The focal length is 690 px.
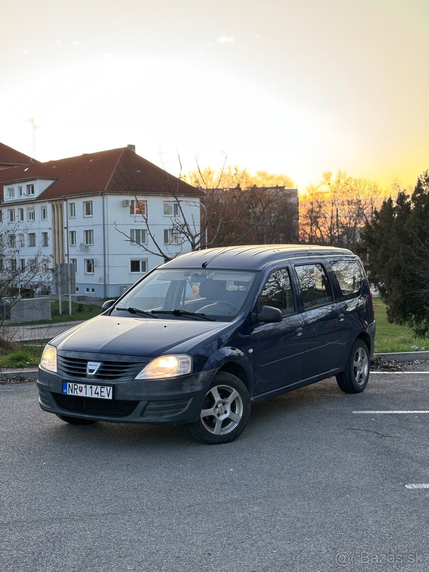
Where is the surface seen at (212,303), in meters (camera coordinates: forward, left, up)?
(6.87, 0.02, -0.17)

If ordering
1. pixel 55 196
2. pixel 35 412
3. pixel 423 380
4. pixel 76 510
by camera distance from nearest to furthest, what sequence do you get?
pixel 76 510, pixel 35 412, pixel 423 380, pixel 55 196

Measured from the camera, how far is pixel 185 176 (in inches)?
2857

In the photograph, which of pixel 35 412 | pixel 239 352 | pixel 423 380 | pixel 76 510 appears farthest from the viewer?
pixel 423 380

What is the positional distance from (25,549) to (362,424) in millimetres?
3920

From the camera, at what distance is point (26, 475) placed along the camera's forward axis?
528 cm

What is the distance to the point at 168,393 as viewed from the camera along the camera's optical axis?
5.77 meters

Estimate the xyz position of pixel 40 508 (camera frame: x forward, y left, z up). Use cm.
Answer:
(456, 116, -148)

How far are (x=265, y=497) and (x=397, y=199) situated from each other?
3085cm

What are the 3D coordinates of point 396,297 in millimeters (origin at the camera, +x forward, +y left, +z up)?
(30125, -7995, -492)

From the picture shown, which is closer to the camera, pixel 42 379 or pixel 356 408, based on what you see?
pixel 42 379

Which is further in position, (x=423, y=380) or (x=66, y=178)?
(x=66, y=178)

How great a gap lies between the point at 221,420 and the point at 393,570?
2713mm

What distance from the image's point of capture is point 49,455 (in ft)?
19.1

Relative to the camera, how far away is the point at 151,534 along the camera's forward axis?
4.11 m

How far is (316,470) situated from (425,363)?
6561 millimetres

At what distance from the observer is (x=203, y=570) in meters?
3.62

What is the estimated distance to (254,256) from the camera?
7371mm

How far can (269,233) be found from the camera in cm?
7538

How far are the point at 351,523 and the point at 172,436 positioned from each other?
2519 mm

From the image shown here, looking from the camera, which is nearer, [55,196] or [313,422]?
[313,422]

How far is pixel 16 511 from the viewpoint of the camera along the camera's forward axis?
4.51 m

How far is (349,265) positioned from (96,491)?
5.04m
